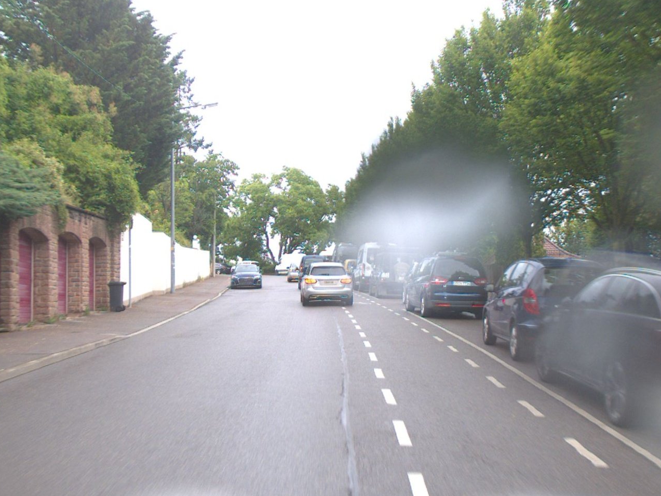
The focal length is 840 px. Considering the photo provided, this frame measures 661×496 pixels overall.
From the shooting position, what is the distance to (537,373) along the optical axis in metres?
11.9

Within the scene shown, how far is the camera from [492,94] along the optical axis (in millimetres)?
22659

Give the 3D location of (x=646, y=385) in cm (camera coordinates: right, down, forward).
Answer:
(281, 116, 740)

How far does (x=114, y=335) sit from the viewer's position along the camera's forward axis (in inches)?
705

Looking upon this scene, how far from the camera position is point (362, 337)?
16.5 metres

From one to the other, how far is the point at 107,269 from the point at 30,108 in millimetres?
5435

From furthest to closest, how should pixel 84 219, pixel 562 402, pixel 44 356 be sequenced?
pixel 84 219, pixel 44 356, pixel 562 402

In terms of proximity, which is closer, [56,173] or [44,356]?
[44,356]

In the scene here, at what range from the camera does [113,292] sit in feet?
89.4

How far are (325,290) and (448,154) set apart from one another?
5.92 metres

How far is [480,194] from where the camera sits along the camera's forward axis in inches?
1050

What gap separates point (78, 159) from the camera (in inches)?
1035

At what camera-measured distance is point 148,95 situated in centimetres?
3469

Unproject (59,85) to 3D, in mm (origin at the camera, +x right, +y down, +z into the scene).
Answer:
(-9654, -5506, 30170)

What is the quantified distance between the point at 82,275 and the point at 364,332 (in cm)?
1067

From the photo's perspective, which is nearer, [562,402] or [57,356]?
[562,402]

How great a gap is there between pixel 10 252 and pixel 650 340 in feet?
48.9

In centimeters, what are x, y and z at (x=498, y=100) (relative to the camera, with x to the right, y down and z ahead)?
(456, -382, 2273)

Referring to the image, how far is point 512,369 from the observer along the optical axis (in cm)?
1205

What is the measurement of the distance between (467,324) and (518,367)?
27.2 ft

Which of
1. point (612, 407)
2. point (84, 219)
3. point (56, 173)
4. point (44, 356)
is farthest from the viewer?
point (84, 219)

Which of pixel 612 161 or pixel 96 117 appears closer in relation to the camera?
pixel 612 161

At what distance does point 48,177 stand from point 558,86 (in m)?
12.8
